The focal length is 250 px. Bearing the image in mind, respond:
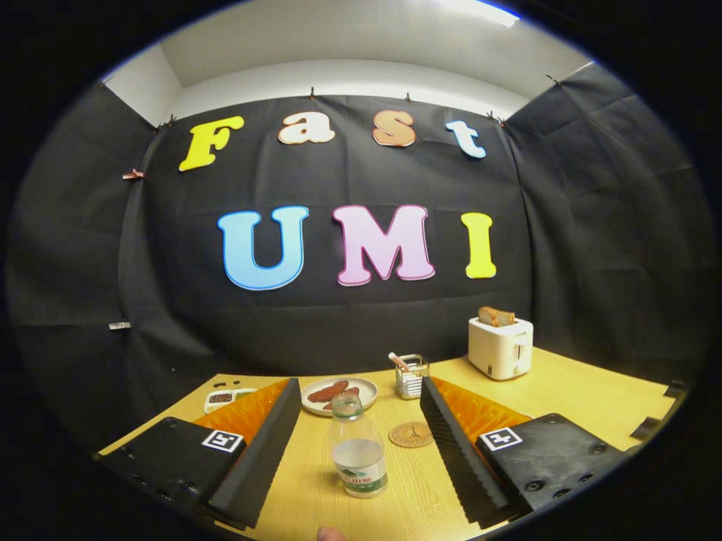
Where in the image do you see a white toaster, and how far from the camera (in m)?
(500, 346), 0.499 m

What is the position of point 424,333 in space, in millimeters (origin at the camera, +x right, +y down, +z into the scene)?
(215, 246, 791)

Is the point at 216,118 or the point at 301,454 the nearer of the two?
the point at 301,454

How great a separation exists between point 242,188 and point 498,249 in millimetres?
1022

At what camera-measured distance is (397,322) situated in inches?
30.60

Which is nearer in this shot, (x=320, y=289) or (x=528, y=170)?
(x=320, y=289)

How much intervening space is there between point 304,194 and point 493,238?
0.761 metres

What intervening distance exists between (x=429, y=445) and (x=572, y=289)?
958 mm

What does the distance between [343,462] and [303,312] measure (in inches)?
22.32

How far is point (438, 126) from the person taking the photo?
94.7 centimetres

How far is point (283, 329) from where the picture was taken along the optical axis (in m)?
0.722

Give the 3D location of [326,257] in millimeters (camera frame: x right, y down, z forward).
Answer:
(-108, -48, 769)

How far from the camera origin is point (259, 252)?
737mm

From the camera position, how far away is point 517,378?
486 mm

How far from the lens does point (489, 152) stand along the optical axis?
0.986m

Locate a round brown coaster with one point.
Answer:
(411,435)

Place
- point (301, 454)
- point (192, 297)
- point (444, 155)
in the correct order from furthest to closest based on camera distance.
point (444, 155), point (192, 297), point (301, 454)

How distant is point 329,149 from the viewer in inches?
32.68

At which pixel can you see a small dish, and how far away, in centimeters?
[225,397], 48.5 centimeters

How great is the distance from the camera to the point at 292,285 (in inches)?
29.15

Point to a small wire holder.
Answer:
[411,376]

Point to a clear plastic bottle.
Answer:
(357,450)

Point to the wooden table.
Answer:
(577, 399)
